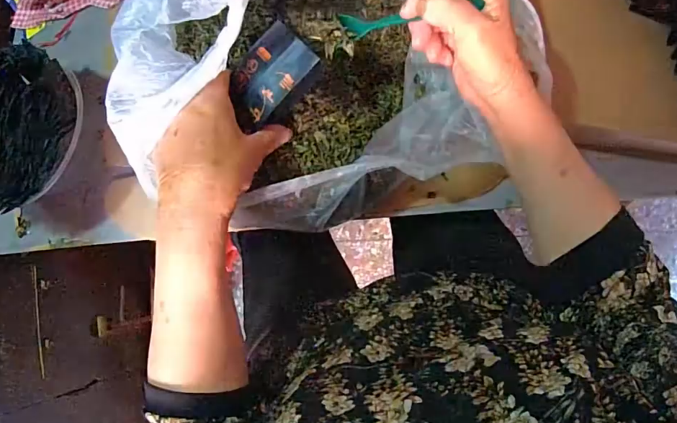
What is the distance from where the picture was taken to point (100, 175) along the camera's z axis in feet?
1.496

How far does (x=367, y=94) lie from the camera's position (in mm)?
418

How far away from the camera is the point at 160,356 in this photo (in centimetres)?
28.5

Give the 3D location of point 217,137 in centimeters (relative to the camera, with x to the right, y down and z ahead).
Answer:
(-8.2, -5.1, 29.1)

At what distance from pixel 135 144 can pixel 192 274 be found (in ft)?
0.364

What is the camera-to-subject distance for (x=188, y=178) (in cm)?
28.2

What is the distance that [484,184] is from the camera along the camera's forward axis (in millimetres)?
443

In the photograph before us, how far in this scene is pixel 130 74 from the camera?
27.5cm

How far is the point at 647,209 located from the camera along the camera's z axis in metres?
0.974

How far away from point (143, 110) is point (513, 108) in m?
0.263

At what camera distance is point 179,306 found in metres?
0.280

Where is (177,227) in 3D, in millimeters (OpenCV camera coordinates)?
(-106, 10, 278)

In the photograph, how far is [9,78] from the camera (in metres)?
0.334

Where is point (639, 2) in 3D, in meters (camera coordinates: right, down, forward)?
(0.419, -0.296, 0.456)
